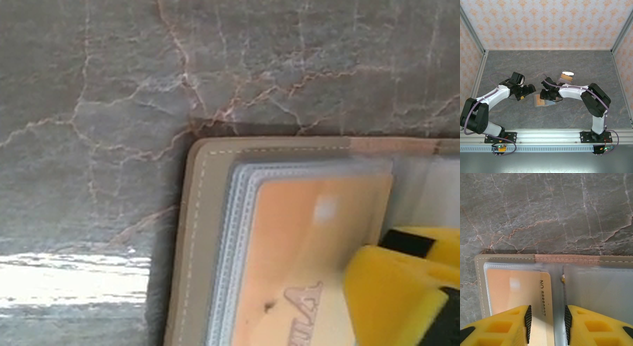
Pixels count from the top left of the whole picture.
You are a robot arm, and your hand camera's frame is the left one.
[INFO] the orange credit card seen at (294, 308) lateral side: right
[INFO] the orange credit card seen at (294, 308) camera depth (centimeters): 17
